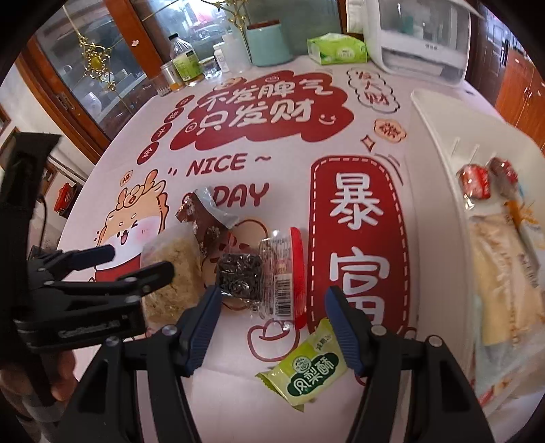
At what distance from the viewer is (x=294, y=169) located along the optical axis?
0.224 metres

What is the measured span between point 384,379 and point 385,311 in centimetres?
11.0

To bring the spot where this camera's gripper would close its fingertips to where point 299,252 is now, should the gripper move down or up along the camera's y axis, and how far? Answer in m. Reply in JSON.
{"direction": "up", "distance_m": 0.022}

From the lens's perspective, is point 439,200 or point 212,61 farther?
point 212,61

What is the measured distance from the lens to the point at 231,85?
1.278 ft

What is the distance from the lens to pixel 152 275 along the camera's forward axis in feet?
0.391

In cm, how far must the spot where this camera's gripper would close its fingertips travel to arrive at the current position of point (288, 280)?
3.7

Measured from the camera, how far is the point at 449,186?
9.3 centimetres

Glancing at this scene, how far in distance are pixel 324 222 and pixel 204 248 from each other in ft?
0.386

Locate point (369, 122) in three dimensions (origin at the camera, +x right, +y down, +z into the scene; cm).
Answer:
(13.4, -15.6, 23.8)

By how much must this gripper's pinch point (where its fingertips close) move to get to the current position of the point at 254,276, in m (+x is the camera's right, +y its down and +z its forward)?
(-0.016, -0.003, 0.037)

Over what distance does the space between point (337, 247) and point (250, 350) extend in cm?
11.5

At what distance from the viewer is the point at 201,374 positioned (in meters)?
0.149

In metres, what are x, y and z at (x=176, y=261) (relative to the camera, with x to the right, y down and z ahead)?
(-0.087, 0.025, 0.174)

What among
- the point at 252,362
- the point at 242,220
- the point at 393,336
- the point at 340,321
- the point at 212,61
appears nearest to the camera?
the point at 393,336

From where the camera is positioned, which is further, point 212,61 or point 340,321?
point 212,61

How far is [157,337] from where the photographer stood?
2.67 inches

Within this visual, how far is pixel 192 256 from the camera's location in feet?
0.608

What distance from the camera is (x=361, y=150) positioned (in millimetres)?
218

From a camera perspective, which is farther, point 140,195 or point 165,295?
point 140,195

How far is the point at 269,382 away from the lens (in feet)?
0.409

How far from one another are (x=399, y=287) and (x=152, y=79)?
798 mm

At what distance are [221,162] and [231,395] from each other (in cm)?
26.4

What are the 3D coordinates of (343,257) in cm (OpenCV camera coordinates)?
(6.0, 2.0, 17.0)

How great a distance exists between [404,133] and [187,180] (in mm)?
303

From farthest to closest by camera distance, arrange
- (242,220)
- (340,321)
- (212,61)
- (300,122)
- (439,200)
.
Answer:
(212,61), (300,122), (242,220), (439,200), (340,321)

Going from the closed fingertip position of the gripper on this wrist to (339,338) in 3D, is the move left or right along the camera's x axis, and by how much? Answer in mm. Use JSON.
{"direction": "right", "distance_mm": 31}
